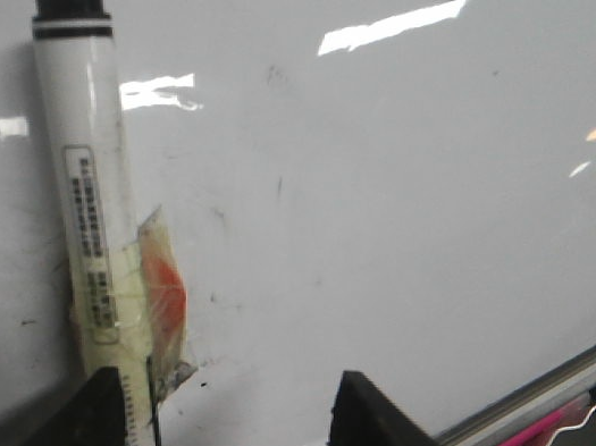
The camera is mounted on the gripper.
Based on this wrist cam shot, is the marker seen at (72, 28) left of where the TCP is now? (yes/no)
yes
